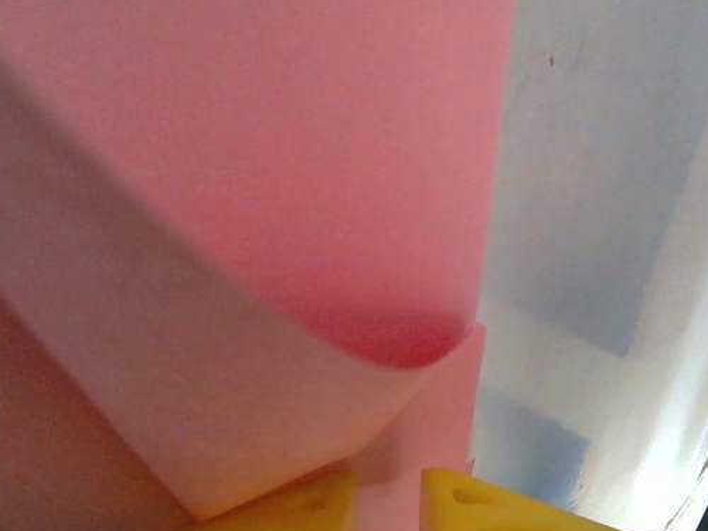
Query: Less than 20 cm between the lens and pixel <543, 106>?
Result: yes
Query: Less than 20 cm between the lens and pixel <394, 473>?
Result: yes
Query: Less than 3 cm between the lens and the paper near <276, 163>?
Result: no
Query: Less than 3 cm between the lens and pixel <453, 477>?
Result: no
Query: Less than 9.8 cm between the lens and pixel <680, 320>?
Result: no
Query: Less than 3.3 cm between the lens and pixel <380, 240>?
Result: no
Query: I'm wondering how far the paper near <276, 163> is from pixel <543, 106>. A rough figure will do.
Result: 6 cm
